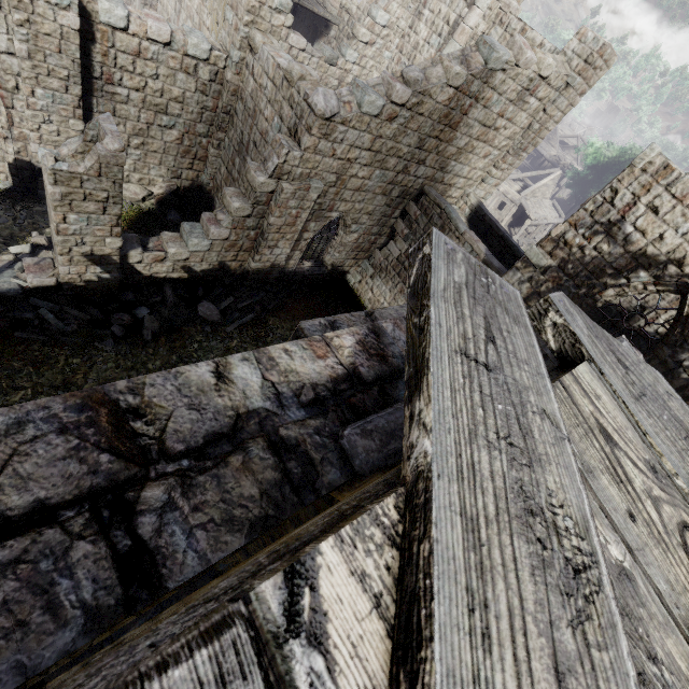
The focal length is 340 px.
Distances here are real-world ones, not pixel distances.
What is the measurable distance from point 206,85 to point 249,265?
6.07 m

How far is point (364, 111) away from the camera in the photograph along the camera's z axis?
947 cm

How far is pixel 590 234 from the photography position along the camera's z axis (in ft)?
28.3

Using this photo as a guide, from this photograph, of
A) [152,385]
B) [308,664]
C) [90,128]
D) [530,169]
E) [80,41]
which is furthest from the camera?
[530,169]

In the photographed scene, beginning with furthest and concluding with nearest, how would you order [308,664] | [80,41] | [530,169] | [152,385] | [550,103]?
[530,169]
[550,103]
[80,41]
[152,385]
[308,664]

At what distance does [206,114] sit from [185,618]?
15.4m

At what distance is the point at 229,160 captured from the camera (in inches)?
512

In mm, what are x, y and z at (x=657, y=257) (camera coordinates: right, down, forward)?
(7078, -1961, 7797)

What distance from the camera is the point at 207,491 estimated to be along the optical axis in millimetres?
1205

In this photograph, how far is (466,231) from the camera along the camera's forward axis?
1225 cm

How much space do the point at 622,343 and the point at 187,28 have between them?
14.4 meters

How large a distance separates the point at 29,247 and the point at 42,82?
14.7 ft

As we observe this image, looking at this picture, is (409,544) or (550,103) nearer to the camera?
(409,544)

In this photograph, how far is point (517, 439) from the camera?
102 centimetres

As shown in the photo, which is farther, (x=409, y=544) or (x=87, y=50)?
(x=87, y=50)

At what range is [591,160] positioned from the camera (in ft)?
147

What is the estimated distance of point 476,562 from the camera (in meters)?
0.74

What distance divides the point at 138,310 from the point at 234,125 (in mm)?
7478

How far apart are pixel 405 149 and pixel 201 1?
972cm

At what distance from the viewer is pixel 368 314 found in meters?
2.73

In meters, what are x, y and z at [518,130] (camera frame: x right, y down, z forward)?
(6.76, -8.31, 13.39)

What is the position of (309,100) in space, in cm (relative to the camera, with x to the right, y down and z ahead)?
(-91, -634, 896)
